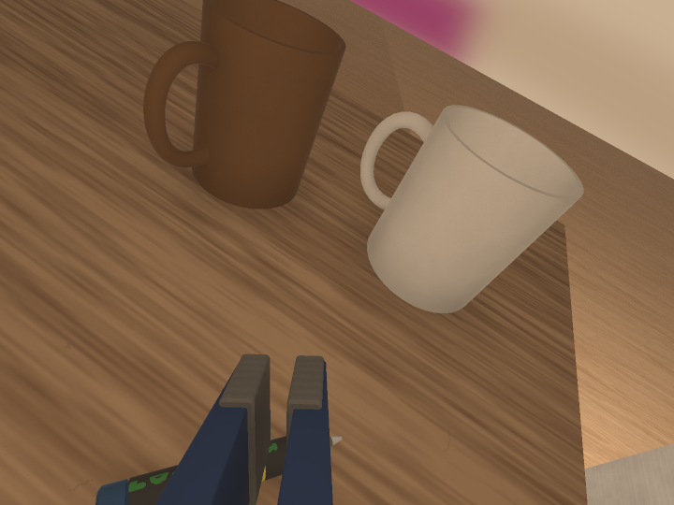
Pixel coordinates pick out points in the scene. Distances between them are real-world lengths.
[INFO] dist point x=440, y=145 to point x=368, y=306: 10.4 centimetres.
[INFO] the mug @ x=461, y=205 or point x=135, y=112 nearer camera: The mug @ x=461, y=205.
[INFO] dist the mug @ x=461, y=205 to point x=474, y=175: 1.7 centimetres.
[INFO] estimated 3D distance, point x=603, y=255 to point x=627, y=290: 22.8 centimetres.
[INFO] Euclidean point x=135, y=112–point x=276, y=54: 16.0 centimetres.
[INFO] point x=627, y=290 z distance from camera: 164.1 centimetres.
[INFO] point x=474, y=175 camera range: 17.2 centimetres.
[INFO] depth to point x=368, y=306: 22.0 centimetres.
